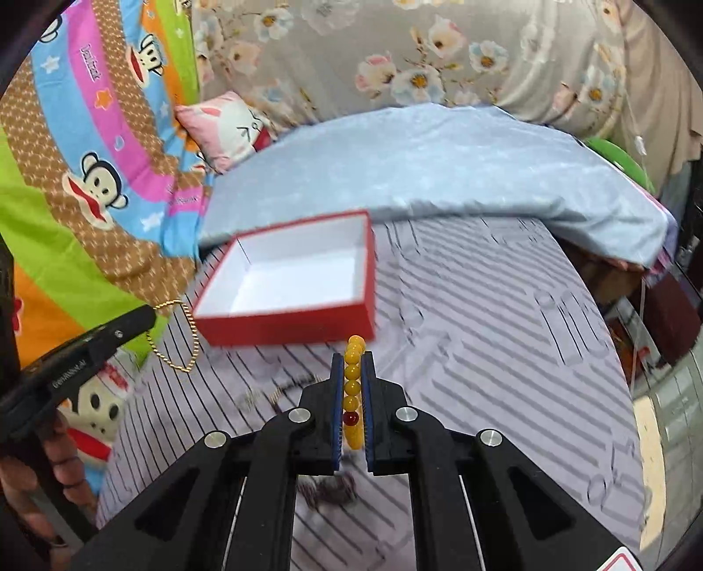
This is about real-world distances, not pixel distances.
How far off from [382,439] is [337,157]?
739 millimetres

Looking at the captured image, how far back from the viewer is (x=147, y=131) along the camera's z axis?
0.524 meters

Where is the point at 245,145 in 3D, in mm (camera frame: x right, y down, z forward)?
(-415, -584, 882)

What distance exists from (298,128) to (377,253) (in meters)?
0.956

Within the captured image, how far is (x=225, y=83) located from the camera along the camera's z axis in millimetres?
836

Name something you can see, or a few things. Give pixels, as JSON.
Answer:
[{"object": "yellow bead bracelet", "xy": [353, 374]}]

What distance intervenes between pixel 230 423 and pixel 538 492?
0.302m

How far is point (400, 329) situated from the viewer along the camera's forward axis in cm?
30.4

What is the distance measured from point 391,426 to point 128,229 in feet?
2.175

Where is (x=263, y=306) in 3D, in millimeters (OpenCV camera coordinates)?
(-129, 15, 378)

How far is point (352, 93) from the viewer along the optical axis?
90.4 cm

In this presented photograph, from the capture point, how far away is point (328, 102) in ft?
3.083

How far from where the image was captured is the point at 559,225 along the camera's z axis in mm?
394

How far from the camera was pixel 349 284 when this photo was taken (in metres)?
0.372

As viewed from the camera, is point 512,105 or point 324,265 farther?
point 512,105

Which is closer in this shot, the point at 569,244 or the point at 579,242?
the point at 579,242

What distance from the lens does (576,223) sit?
37.1 centimetres

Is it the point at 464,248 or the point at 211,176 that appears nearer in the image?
the point at 464,248
